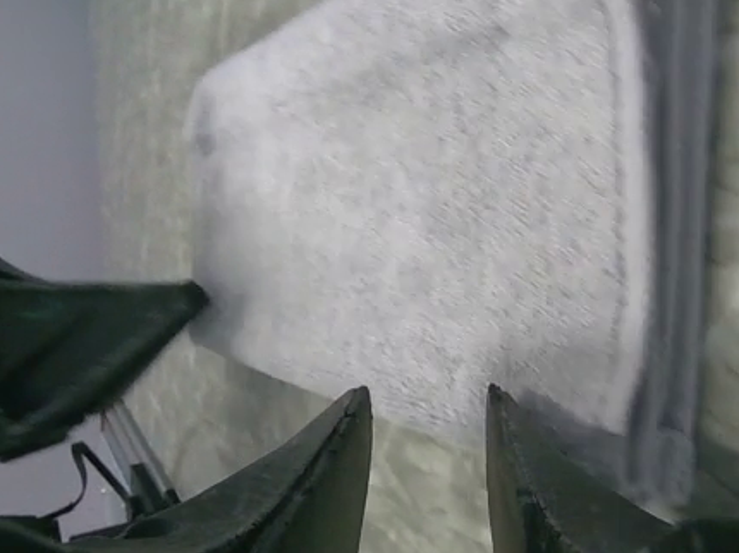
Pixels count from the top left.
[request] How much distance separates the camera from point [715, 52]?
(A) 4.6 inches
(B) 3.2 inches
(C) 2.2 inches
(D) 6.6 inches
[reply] (A) 4.6 inches
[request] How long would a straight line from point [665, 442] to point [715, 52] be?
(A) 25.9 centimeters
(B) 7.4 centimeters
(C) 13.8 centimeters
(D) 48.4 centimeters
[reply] (B) 7.4 centimeters
